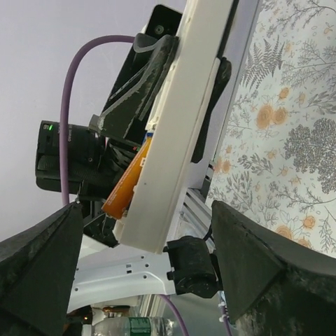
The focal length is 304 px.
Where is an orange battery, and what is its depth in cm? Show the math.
Location: (127, 183)
Edge pixels: (111, 217), (151, 135)
Size in pixels = √((151 − 111)² + (217 − 135)²) = 91 px
Real size ≈ 4.4 cm
Distance = focal length × real size ÷ size in pixels = 304 × 4.4 ÷ 91 = 14.7 cm
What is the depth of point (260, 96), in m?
0.573
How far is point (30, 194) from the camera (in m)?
0.721
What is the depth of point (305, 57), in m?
0.475
